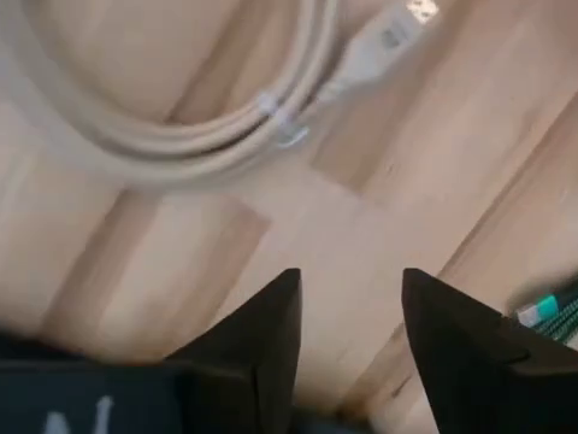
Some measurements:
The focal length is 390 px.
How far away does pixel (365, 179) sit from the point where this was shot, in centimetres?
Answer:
18 centimetres
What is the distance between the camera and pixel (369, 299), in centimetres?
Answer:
20 centimetres
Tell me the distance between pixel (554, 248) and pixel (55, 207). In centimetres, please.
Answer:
25 centimetres
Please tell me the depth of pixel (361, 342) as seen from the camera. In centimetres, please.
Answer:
21 centimetres
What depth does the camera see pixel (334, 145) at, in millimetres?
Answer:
172 millimetres
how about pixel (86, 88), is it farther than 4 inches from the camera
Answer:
Yes
